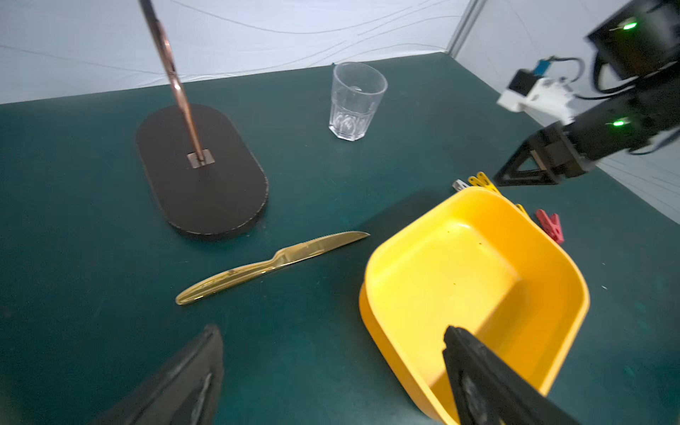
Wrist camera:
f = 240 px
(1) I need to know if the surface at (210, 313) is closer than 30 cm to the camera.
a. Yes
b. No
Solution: a
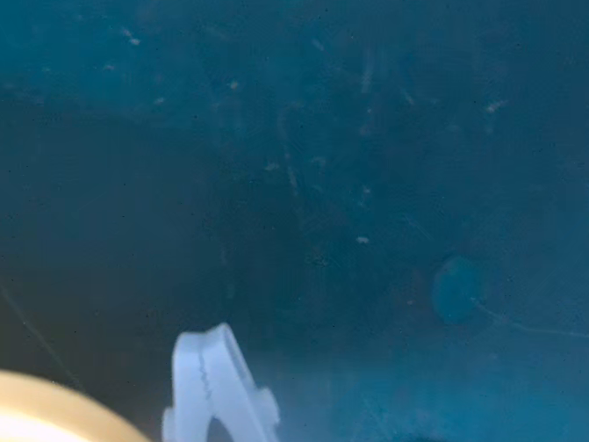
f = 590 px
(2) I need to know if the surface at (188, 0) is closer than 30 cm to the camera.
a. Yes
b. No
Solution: a
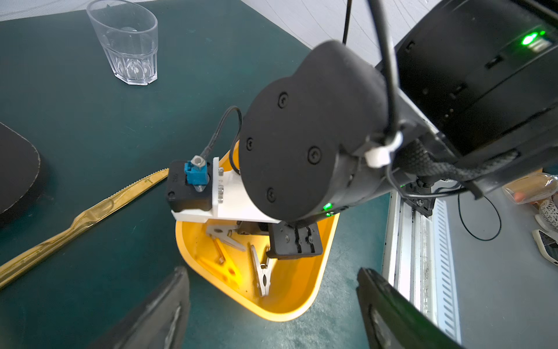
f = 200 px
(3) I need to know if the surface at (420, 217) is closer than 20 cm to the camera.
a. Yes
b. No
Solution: b
